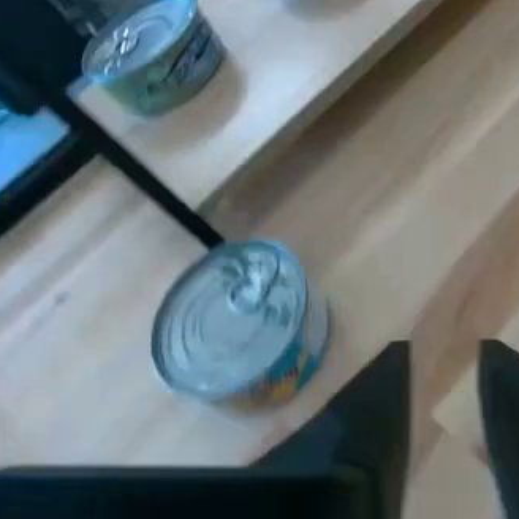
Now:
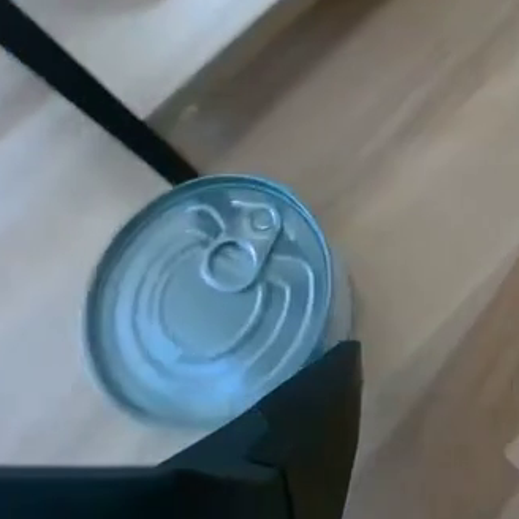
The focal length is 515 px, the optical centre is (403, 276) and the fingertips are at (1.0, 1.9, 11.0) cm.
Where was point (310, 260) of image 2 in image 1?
[294, 288]
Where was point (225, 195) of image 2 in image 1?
[243, 252]
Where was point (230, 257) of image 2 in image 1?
[244, 290]
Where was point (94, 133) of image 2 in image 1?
[168, 227]
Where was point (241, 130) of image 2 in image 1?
[265, 214]
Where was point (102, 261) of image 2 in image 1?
[164, 301]
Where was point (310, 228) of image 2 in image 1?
[296, 268]
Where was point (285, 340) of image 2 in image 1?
[276, 340]
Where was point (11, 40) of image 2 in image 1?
[127, 163]
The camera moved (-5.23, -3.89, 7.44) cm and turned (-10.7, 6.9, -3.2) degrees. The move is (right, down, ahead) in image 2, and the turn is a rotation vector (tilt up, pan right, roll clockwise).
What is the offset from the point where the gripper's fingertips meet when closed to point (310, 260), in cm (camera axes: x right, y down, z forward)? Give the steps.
Match in image 1: (294, 288)
Lens distortion: small
With the camera's turn undone = (294, 288) rotated by (10.7, -6.9, 3.2) degrees = (227, 181)
Shift in x = 227 - 310 = -83 px
Pixels from centre = 227 - 403 = -176 px
Depth = (focal length * move right - pixels from centre * move ahead) / shift = (515 * (-5.23) - (-176) * 7.44) / (-83) = (-2693.45 - (-1309.44)) / (-83) = -1384.01 / (-83) = 16.7 cm
Right of the camera = (x - centre x) * depth / focal length = (310 - 403) * 16.7 / 515 = -3.0 cm
Down from the camera = (y - centre y) * depth / focal length = (260 - 276) * 16.7 / 515 = -0.5 cm
From the fingertips = (right, down, depth) - fingertips = (-3.0, -0.5, 16.7) - (1.0, 1.9, 11.0) = (-4.0, -2.4, 5.7) cm
If I closed now, would that point be between the fingertips? no
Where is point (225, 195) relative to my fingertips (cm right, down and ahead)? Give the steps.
Match in image 1: (243, 252)
Lens distortion: small
With the camera's turn undone = (243, 252) rotated by (10.7, -6.9, 3.2) degrees = (171, 138)
Shift in y = 138 - 195 = -57 px
Pixels from centre = 138 - 276 = -138 px
Depth = (focal length * move down - pixels from centre * move ahead) / shift = (515 * (-3.89) - (-138) * 7.44) / (-57) = (-2003.35 - (-1026.72)) / (-57) = -976.63 / (-57) = 17.1 cm
Right of the camera = (x - centre x) * depth / focal length = (225 - 403) * 17.1 / 515 = -5.9 cm
Down from the camera = (y - centre y) * depth / focal length = (195 - 276) * 17.1 / 515 = -2.7 cm
From the fingertips = (right, down, depth) - fingertips = (-5.9, -2.7, 17.1) - (1.0, 1.9, 11.0) = (-6.9, -4.6, 6.1) cm
If I closed now, would that point be between the fingertips? no
